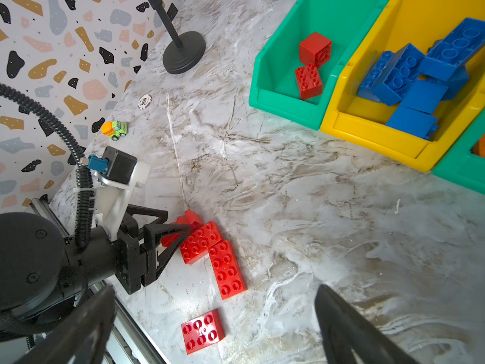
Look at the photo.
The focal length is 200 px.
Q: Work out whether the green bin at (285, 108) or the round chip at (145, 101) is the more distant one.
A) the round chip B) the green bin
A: A
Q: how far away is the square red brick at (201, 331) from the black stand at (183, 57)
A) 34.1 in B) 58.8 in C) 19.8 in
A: C
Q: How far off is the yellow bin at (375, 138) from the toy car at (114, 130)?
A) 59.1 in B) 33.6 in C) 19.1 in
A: C
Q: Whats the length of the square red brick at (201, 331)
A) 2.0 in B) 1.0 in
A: A
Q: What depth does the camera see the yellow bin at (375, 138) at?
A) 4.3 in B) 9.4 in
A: B
